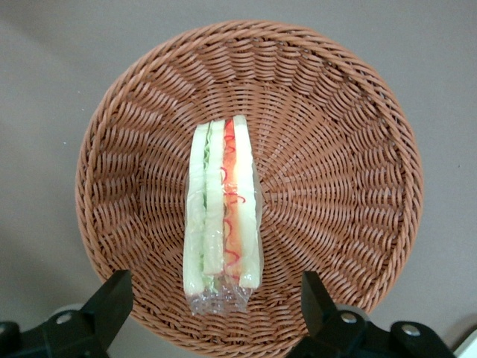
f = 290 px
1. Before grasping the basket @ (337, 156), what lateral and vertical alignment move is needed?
Right: 4.2 inches / up: 2.3 inches
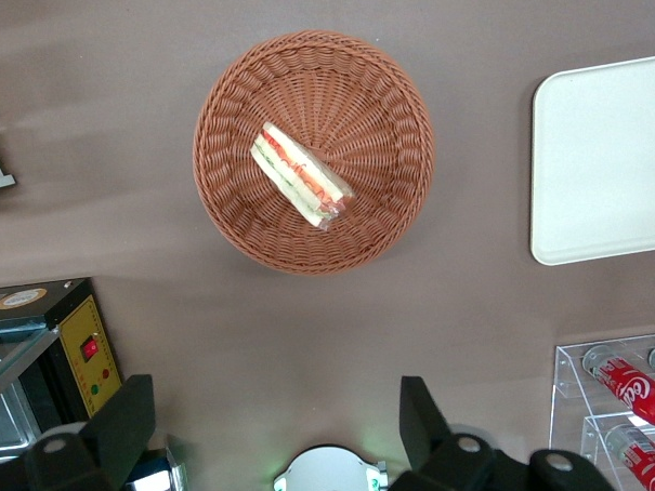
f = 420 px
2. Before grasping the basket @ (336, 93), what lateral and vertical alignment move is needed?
Right: 1.8 inches / up: 7.2 inches
